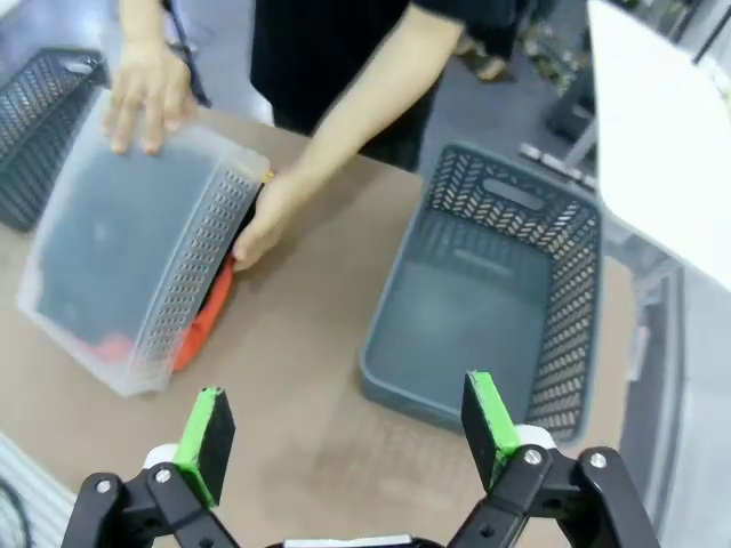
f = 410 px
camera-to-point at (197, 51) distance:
1.992 metres
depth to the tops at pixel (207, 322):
0.438 metres
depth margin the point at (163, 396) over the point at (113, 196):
0.077 metres
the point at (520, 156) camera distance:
1.897 metres
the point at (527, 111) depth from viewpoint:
2.070 metres
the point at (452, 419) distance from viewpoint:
0.383 metres
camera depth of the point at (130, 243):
0.351 metres
